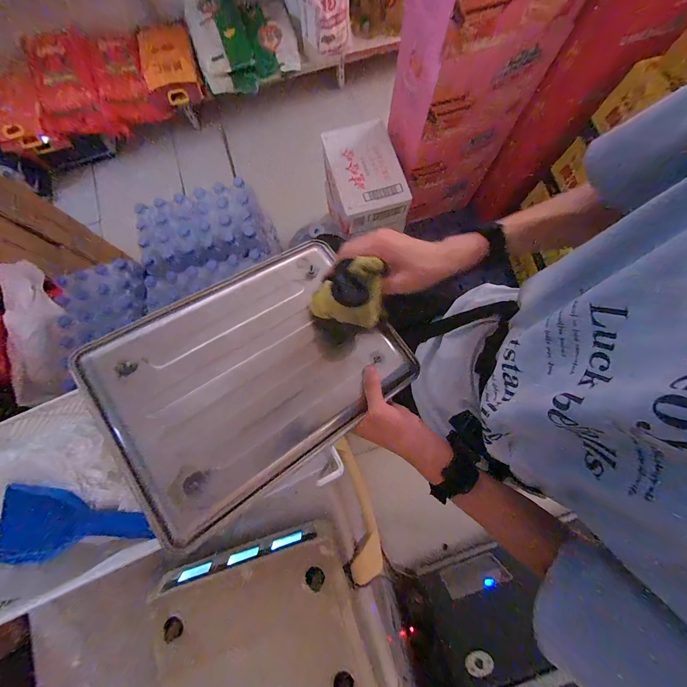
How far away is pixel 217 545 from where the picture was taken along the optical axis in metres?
0.53

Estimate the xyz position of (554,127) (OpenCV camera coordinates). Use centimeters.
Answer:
(74.3, -76.0, 101.8)

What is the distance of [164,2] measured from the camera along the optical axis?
49.29 inches

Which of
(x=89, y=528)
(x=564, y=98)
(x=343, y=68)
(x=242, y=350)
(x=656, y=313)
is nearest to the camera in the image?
(x=656, y=313)

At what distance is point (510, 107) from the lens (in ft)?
3.24

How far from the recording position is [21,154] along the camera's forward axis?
1.42 m

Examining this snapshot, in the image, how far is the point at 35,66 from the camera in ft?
3.97

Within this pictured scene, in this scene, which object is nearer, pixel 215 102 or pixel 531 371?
pixel 531 371

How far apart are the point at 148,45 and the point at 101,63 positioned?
0.718 feet

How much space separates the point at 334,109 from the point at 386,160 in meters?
1.11

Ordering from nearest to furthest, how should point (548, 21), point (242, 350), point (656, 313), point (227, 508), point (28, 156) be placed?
point (656, 313) < point (227, 508) < point (242, 350) < point (548, 21) < point (28, 156)

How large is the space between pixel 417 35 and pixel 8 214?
1.41 meters

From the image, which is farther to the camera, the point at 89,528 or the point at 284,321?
the point at 89,528

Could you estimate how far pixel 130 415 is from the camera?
292 mm

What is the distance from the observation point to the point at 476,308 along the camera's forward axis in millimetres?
470

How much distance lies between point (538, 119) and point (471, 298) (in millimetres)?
988

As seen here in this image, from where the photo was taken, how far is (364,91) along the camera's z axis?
1.84 meters

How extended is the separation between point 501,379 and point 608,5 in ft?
3.52

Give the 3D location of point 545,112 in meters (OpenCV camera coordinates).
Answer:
(0.688, -0.786, 0.987)

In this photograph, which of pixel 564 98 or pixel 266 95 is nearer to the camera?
pixel 564 98

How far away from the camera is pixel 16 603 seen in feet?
1.59

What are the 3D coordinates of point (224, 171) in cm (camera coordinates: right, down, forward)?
(-75.2, -108.3, 182.9)

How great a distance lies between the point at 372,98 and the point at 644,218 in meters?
2.24
